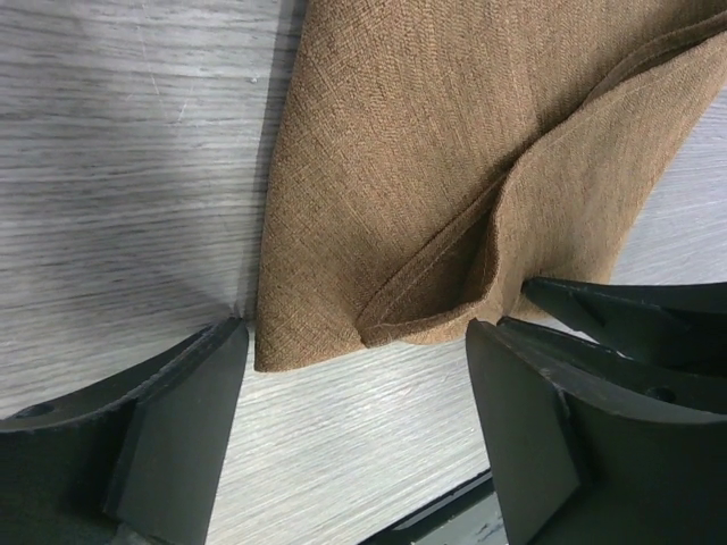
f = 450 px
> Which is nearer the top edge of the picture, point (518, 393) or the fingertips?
The fingertips are nearer the top of the picture than point (518, 393).
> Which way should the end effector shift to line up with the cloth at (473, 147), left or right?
That's right.
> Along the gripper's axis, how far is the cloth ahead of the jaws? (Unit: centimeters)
About 6.5 cm along the axis.
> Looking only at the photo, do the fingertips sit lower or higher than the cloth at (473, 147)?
The fingertips are lower in the photo.
